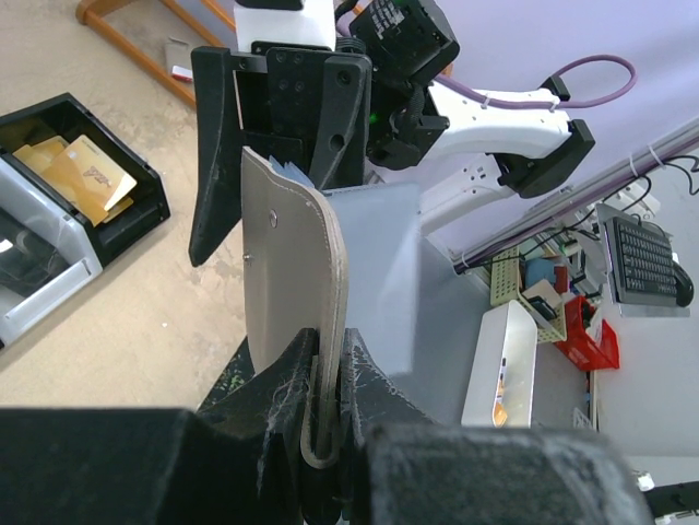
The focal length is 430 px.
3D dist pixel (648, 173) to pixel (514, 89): 10.9 inches
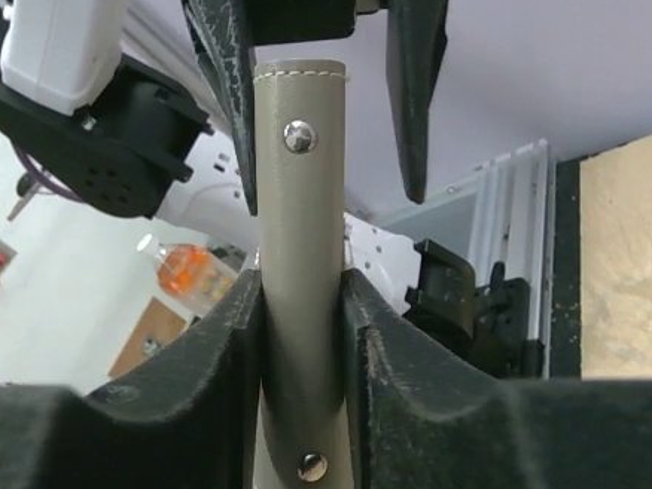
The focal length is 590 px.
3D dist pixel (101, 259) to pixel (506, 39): 96.3 inches
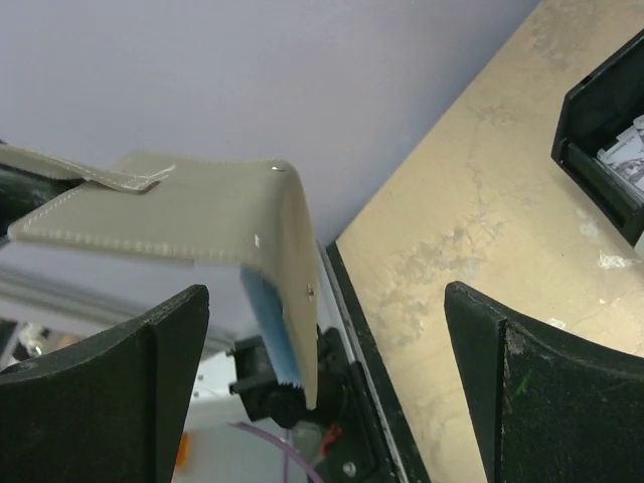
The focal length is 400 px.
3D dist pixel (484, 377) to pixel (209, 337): 28.8 inches
